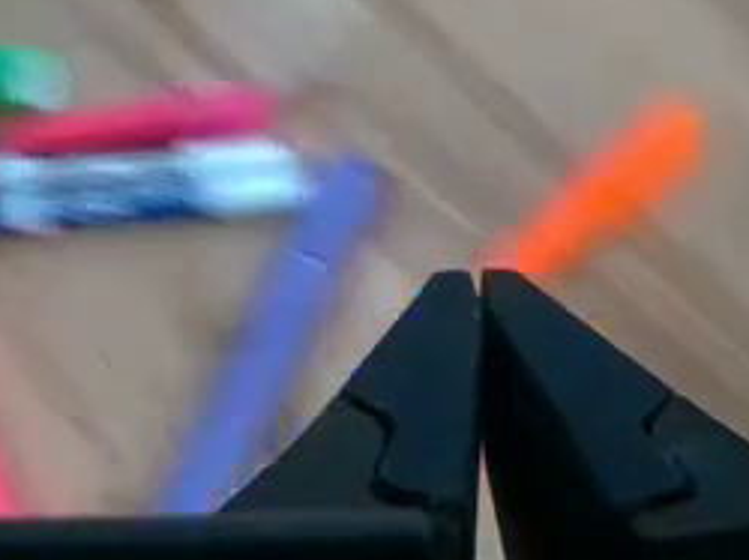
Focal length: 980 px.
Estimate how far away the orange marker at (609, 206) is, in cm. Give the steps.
True size ≈ 2.0 cm
Opposite edges: (576, 170), (631, 230)
Size in the image = √((631 − 576)² + (230 − 170)²) = 81 px
Depth = focal length × true size / size in the image = 980 × 2.0 / 81 = 24.2 cm
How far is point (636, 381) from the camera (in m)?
0.08
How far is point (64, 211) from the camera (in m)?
0.27
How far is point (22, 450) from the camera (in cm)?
26.6
